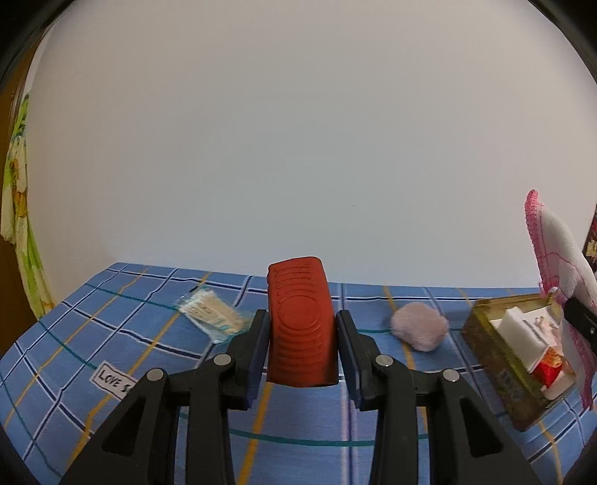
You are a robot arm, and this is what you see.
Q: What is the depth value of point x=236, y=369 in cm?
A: roughly 7.3 cm
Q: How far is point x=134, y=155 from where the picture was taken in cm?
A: roughly 33.3 cm
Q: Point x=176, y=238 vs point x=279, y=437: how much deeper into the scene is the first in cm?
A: roughly 24.9 cm
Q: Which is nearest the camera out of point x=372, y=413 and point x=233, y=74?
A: point x=372, y=413
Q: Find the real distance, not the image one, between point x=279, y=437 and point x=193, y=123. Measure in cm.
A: roughly 43.8 cm
